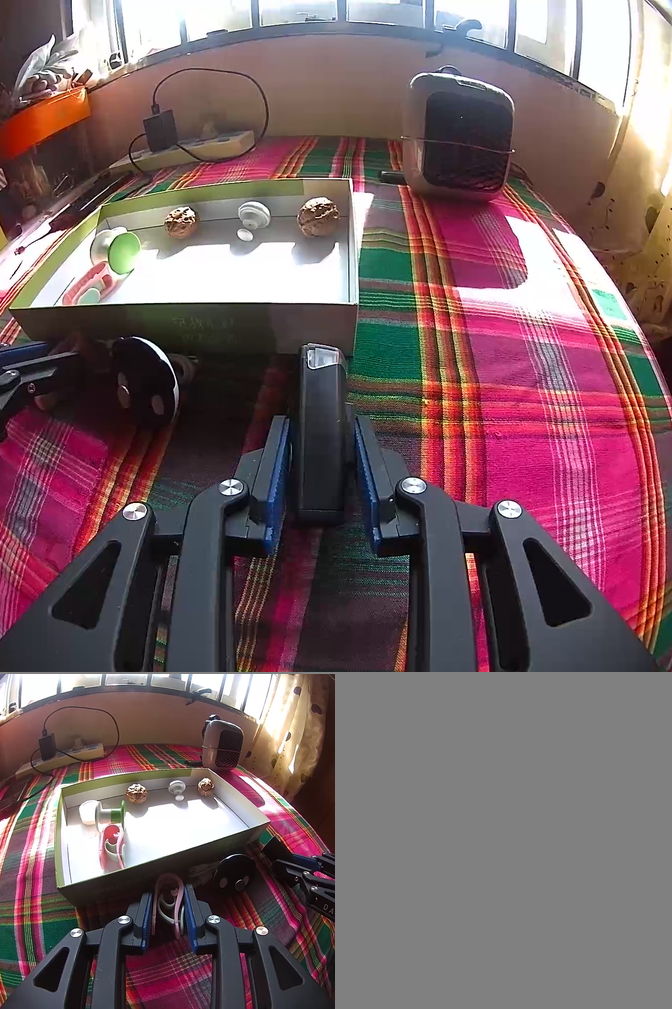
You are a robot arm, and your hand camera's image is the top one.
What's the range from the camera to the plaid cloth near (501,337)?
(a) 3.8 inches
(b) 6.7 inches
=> (b) 6.7 inches
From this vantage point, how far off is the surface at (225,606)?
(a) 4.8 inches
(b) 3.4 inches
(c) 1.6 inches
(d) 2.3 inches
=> (c) 1.6 inches
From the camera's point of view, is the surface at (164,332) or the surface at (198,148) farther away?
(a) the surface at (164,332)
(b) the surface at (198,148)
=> (b) the surface at (198,148)
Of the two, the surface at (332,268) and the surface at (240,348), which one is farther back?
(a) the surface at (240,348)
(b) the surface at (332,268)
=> (b) the surface at (332,268)
